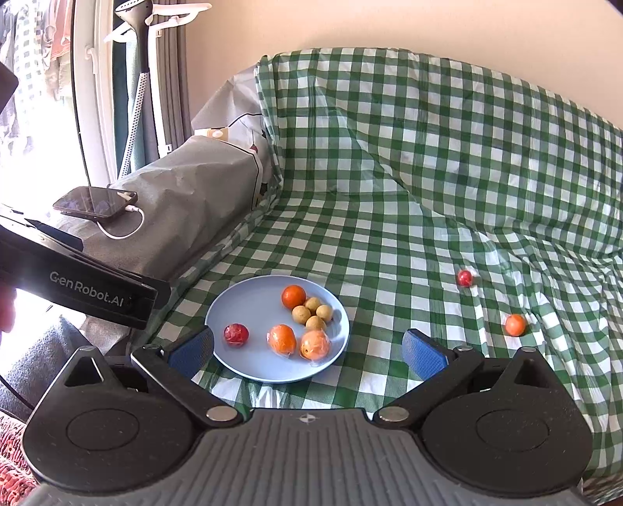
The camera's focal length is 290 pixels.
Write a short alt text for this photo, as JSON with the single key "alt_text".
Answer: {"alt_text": "A robot gripper facing a blue plate of small round fruits on a green and white checked cloth, with two more fruits lying off the plate."}
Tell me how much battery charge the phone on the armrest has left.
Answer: The photo doesn't show the phone's battery level, so I can't tell.
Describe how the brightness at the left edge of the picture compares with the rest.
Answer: The upper left edge is washed out by bright light, while the rest is more evenly lit.
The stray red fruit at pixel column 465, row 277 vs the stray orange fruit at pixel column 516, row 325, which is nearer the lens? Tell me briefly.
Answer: Should be the stray orange fruit.
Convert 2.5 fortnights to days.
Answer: 35 days
